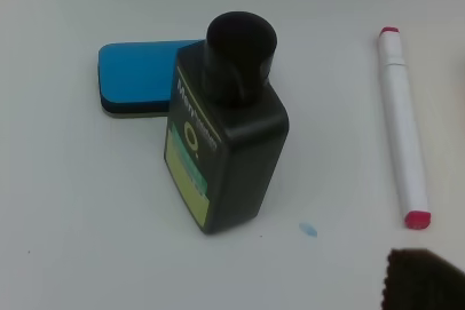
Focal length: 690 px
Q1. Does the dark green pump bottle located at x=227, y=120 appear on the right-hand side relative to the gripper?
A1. yes

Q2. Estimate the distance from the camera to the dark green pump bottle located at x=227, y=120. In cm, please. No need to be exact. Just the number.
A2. 32

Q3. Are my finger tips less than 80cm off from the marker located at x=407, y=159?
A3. yes

